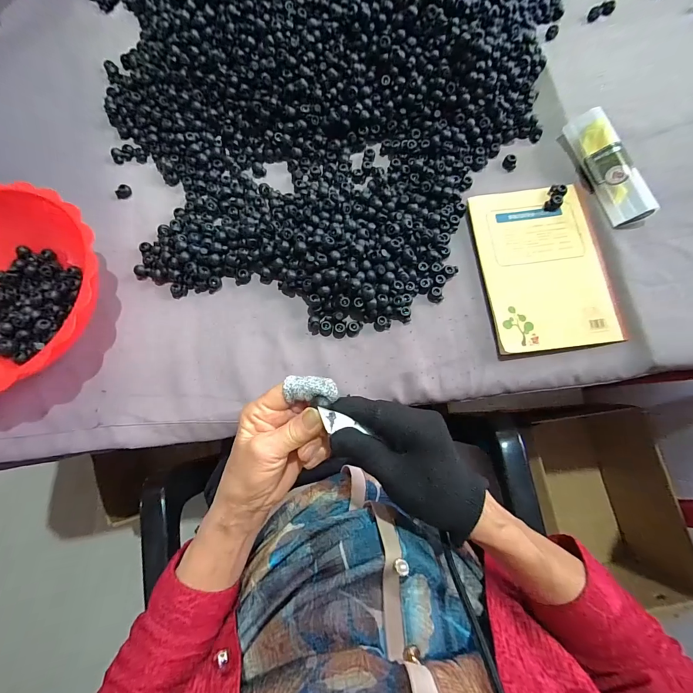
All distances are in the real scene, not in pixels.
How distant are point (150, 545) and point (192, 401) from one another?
0.163 meters

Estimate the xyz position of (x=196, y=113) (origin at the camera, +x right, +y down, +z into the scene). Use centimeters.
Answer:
(-20.9, -32.5, 46.3)

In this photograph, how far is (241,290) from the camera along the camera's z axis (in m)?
0.415

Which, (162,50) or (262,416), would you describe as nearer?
(262,416)

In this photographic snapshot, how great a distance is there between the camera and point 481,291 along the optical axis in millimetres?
408

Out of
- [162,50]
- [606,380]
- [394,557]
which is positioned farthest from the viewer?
[162,50]

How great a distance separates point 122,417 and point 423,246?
1.335 feet

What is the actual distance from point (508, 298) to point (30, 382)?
56.2 cm

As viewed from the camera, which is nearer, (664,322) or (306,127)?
(664,322)

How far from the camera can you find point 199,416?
376 millimetres

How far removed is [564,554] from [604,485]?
706mm

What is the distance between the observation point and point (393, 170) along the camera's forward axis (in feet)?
1.474

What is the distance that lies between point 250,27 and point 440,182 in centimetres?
32.8

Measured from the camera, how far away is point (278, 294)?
1.357 feet

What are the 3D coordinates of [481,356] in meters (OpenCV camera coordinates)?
(0.158, 0.011, 0.390)

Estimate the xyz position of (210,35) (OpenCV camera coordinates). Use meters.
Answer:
(-0.181, -0.414, 0.444)

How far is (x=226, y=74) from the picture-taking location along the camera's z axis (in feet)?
1.491

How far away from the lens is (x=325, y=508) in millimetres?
324

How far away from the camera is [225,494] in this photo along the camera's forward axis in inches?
9.98

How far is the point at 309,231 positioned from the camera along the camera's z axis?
408mm

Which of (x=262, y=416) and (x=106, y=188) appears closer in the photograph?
(x=262, y=416)

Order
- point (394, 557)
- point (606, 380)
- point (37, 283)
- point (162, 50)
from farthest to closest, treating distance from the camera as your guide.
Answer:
1. point (162, 50)
2. point (37, 283)
3. point (606, 380)
4. point (394, 557)

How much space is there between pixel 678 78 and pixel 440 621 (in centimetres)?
74.7
